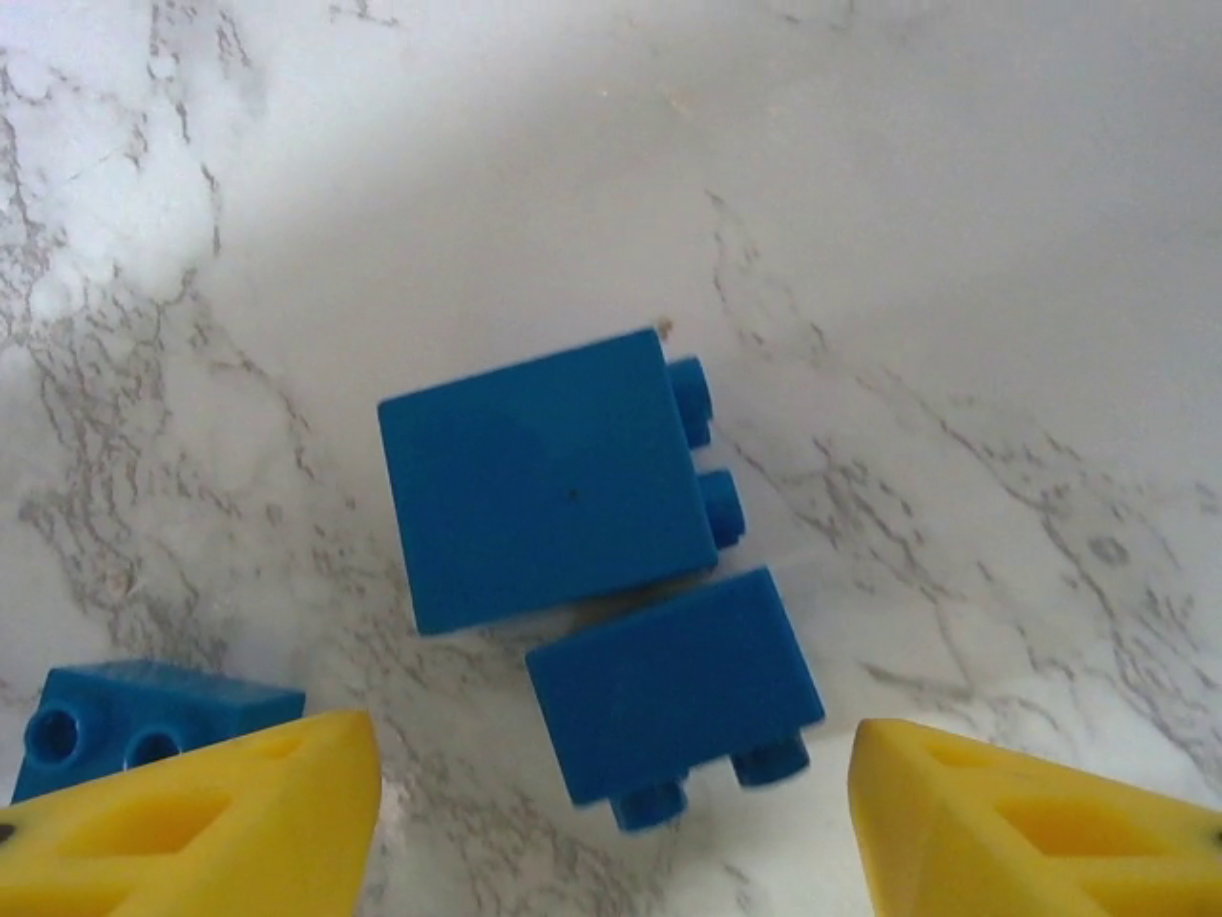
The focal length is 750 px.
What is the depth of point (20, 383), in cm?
14.2
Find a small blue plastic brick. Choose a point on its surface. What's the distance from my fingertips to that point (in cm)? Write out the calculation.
Where the fingertips would meet: pixel (615, 755), depth ≈ 9.3 cm
Small blue plastic brick: pixel (697, 679), depth ≈ 8.9 cm
Ahead = object depth - fingertip depth = 8.9 - 9.3 = -0.4 cm
Right of the fingertips ≈ 1.0 cm
Down from the fingertips ≈ -1.1 cm
Straight-line distance = sqrt(ahead^2 + right^2 + down^2) = sqrt((-0.4)^2 + 1.0^2 + (-1.1)^2) = 1.5 cm
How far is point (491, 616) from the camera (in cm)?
9.3
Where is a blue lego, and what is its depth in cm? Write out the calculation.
Location: (548, 488)
Edges: (527, 361), (586, 596)
Span in the image = sqrt((586 - 527)^2 + (596 - 361)^2) = 242 px
Physical span ≈ 3.1 cm
Distance from the camera = focal length * physical span / span in the image = 750 * 3.1 / 242 = 9.6 cm
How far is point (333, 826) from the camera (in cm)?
8.1
